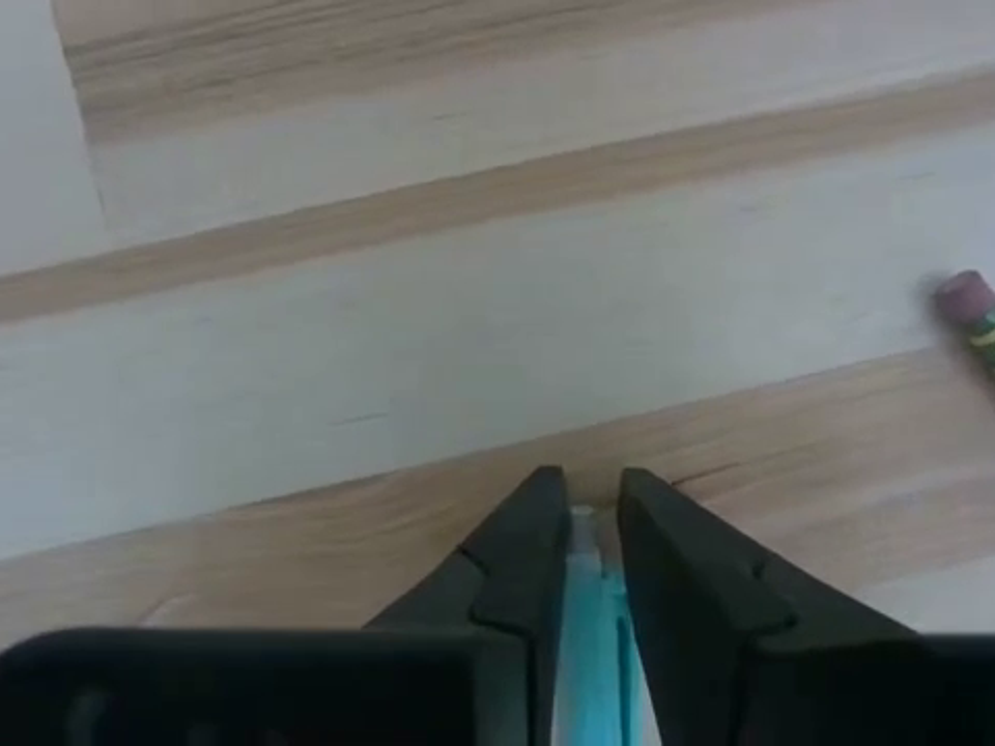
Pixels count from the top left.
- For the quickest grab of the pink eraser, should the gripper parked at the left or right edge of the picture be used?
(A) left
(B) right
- B
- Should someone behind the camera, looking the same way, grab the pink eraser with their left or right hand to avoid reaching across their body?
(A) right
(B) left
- A
